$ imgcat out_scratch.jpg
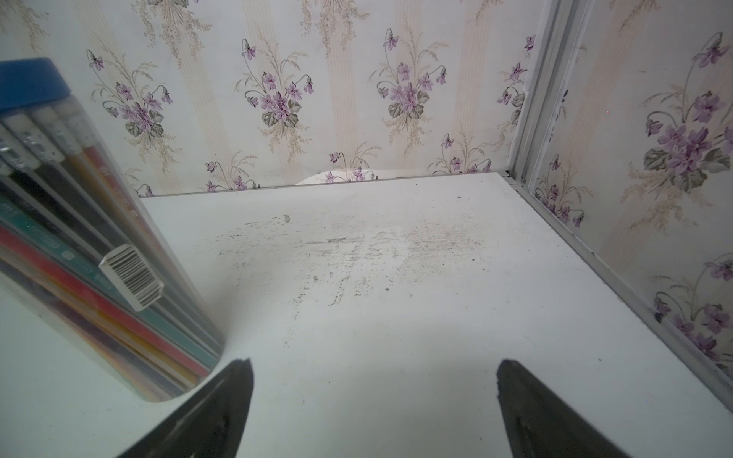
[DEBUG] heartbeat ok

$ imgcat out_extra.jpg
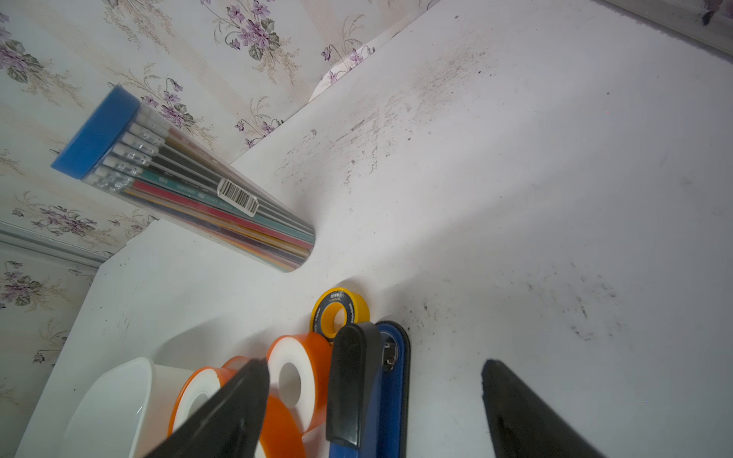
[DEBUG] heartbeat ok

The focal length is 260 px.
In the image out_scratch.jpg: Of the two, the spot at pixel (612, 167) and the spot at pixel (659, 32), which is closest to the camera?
spot at pixel (659, 32)
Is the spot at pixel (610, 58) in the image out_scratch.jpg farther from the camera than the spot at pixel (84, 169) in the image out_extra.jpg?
Yes
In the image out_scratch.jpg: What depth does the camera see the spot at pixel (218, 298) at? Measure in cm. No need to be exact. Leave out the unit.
27
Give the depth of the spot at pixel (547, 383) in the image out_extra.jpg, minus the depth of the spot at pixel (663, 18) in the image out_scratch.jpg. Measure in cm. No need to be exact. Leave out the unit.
-11
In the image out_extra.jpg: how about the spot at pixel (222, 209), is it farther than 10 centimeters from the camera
Yes
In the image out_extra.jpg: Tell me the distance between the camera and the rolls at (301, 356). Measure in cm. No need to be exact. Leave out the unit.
21
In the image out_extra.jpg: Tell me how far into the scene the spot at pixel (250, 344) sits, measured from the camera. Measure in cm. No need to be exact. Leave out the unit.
30
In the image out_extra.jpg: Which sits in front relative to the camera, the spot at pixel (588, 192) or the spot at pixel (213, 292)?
spot at pixel (588, 192)
